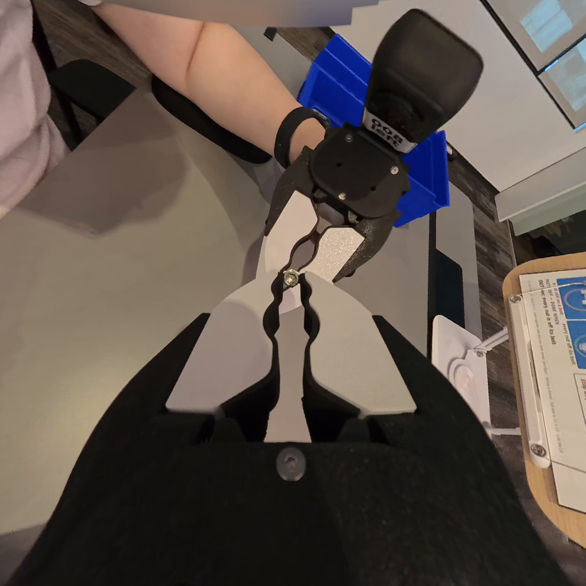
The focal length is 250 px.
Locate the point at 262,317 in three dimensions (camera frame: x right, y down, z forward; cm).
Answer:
(-1.1, 0.9, 9.3)

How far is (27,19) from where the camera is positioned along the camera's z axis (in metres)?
0.22

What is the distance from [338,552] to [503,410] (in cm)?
241.0

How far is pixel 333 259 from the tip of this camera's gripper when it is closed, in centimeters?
5.3

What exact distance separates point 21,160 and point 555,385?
0.65m

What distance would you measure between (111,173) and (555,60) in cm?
331.3

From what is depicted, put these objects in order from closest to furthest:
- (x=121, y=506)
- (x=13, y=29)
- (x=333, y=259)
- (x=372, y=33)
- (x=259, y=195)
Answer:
(x=121, y=506), (x=333, y=259), (x=13, y=29), (x=259, y=195), (x=372, y=33)

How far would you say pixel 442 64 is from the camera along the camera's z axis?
0.10 meters

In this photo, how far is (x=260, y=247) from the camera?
0.35 metres

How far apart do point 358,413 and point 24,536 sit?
28.6 cm

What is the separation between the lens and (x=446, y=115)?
0.351ft

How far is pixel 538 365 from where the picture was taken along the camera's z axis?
314 millimetres

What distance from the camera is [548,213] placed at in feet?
8.75

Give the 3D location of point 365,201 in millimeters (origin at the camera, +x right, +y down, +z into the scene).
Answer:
(53, -67, 179)

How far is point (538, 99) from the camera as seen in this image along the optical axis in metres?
2.14

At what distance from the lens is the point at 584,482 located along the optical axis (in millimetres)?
253

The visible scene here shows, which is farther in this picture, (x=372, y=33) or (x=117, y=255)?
(x=372, y=33)

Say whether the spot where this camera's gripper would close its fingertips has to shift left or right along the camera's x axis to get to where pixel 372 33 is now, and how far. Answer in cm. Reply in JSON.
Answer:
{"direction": "right", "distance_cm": 64.6}

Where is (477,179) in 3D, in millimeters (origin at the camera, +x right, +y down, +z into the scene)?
(2138, -1319, 2844)

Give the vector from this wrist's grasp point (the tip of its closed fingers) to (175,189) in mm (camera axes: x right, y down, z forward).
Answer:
(-148, -121, 168)

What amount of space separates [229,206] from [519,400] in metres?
0.46

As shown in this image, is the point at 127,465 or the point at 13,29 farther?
the point at 13,29

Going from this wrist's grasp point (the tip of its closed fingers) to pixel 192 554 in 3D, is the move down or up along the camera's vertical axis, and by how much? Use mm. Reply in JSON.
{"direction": "down", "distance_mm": 50}

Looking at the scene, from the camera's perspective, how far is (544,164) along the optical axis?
255.8cm

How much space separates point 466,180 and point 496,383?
6.966 ft

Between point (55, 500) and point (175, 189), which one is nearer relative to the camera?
point (55, 500)

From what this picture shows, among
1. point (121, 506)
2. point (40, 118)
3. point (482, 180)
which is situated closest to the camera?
point (121, 506)
